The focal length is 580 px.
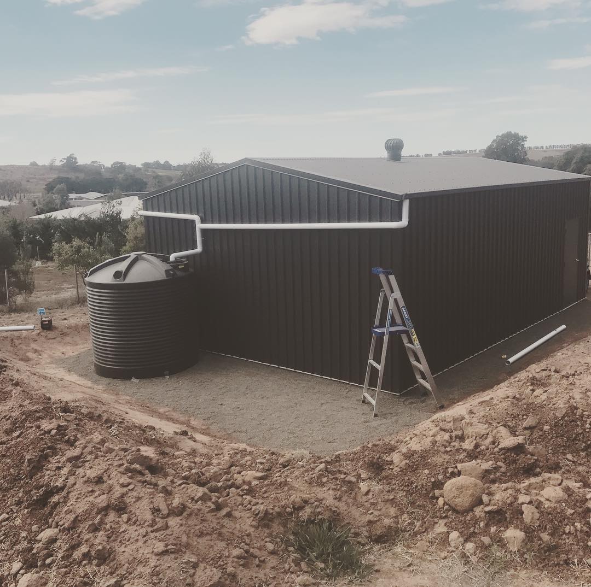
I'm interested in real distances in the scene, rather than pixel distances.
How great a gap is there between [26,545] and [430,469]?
361 cm

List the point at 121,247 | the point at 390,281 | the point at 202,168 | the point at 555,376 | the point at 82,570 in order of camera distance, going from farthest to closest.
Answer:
the point at 202,168
the point at 121,247
the point at 390,281
the point at 555,376
the point at 82,570

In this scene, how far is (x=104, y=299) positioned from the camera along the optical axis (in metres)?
10.9

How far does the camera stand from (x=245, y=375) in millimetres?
10992

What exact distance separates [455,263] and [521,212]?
3305mm

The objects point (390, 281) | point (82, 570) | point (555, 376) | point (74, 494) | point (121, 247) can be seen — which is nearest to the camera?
point (82, 570)

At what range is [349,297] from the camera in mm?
9930

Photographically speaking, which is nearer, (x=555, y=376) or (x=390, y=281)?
(x=555, y=376)

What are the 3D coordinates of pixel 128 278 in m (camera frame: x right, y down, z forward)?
(-3.11, -0.28, 10.83)

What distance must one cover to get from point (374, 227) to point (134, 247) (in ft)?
63.3

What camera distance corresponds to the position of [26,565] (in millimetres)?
4559

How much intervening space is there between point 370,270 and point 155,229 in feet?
19.6

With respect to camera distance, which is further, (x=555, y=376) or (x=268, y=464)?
(x=555, y=376)

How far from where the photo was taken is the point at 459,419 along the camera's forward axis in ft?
21.1

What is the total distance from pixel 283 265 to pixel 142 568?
716cm

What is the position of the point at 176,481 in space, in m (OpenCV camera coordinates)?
(-1.11, 1.75, 5.41)

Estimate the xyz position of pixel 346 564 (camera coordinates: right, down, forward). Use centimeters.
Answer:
(39, 211, 451)

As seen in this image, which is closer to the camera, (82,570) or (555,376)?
(82,570)

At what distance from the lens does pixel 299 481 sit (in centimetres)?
552

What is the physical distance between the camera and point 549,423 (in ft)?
19.5

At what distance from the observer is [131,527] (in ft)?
15.1

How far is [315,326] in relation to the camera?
10516 mm

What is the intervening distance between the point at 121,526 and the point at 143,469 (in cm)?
85
